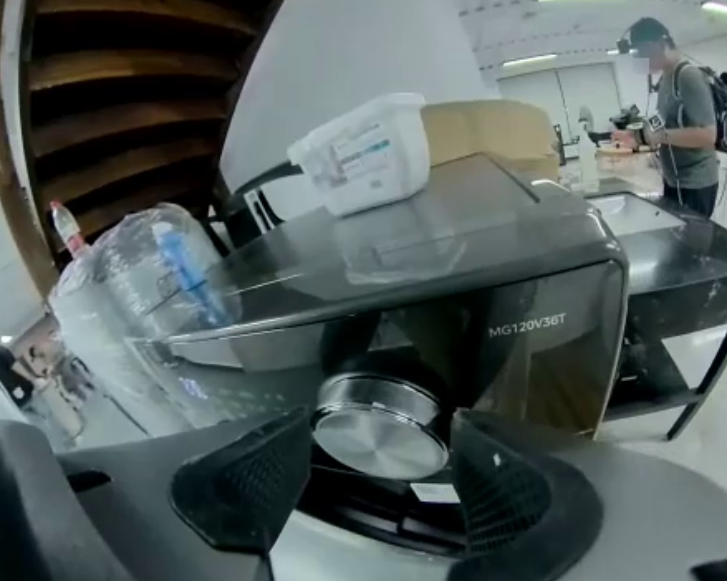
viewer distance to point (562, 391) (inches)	3.1
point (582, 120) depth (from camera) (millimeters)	3635
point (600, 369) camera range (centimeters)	6.9
